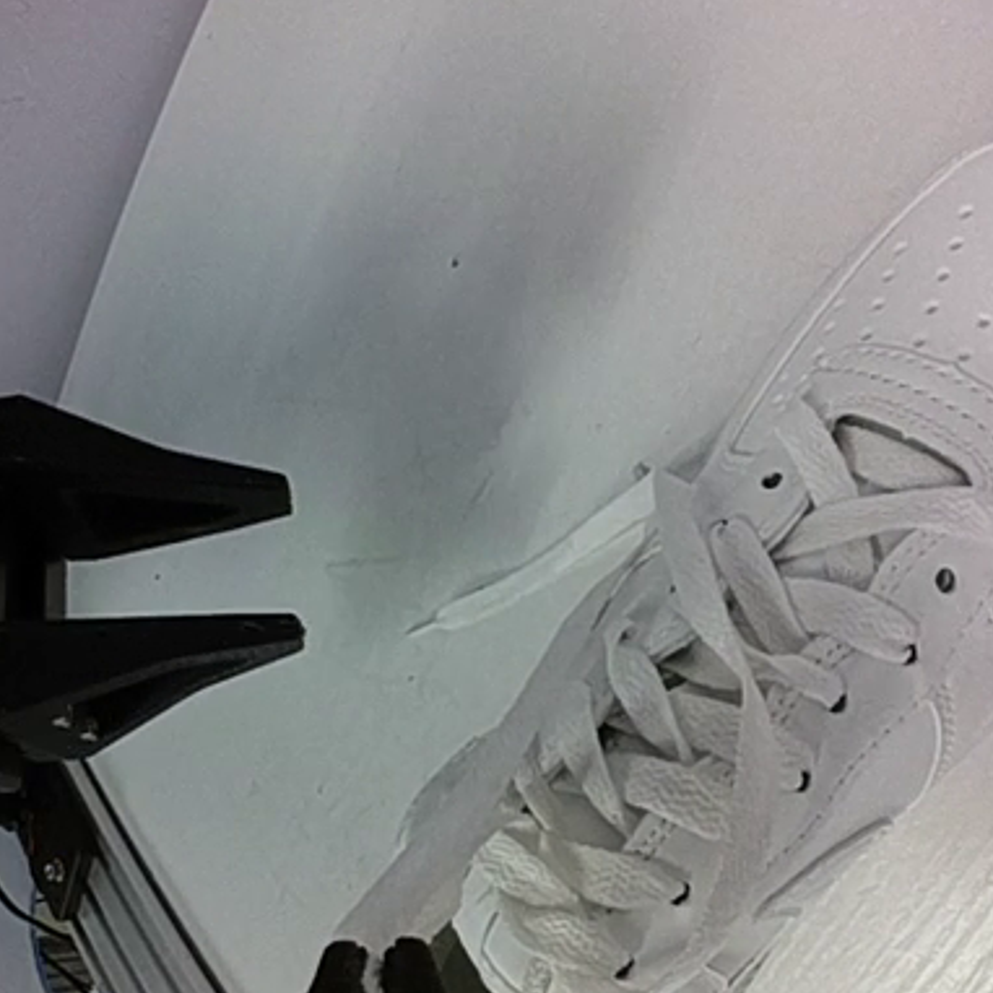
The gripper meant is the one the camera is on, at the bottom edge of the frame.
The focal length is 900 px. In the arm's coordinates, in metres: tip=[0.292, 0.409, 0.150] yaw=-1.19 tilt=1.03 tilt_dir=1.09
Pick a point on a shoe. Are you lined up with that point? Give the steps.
Shoe: at (825, 609)
Spot straight below the gripper: (608, 909)
Offset right in the image ≈ 0.027 m
Offset up in the image ≈ 0.044 m
Image right, in the arm's axes = (cos(yaw), sin(yaw)) = (cos(-1.19), sin(-1.19)) = (0.372, -0.928)
Image up, in the arm's axes = (-sin(yaw), cos(yaw)) = (0.928, 0.372)
Move = offset right × image right + offset up × image up = 0.027 × (0.372, -0.928) + 0.044 × (0.928, 0.372) = (0.051, -0.009) m
New position = tip + move = (0.292, 0.409) + (0.051, -0.009) = (0.343, 0.400) m
Distance to move = √(0.051² + (-0.009)²) = 0.052 m
Lined up (within 0.02 m)? 0.052 ≥ 0.02, so no
